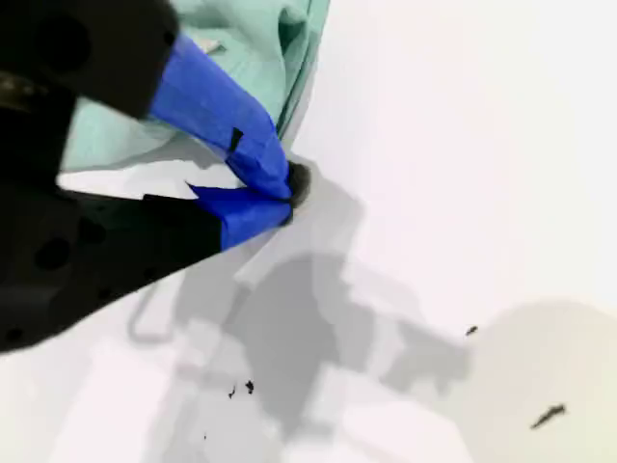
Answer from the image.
the point at (95, 178) z-depth:
17 cm
